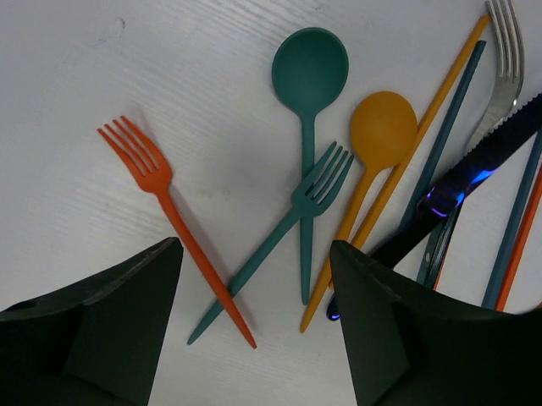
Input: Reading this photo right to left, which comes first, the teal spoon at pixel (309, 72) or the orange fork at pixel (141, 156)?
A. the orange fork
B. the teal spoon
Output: B.
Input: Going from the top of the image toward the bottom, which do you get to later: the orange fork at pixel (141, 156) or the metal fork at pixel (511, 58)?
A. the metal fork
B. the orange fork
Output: B.
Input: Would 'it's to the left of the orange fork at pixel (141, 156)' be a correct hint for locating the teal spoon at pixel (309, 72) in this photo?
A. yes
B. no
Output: B.
